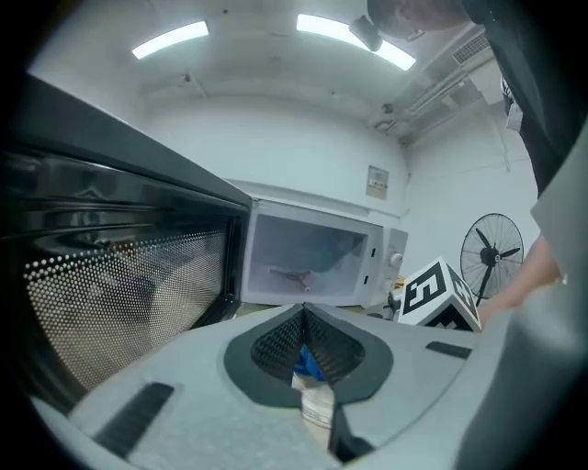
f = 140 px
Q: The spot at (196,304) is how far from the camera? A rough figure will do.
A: Its depth is about 0.14 m.
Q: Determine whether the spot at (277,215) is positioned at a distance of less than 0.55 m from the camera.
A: yes
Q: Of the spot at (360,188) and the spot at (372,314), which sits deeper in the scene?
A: The spot at (360,188) is the more distant one.
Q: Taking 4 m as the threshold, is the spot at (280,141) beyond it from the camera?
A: no
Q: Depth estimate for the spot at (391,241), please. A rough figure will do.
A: Somewhere near 0.32 m.
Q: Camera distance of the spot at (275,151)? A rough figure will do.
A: 1.93 m, roughly.
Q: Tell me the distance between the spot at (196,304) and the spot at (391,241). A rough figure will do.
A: I get 0.42 m.
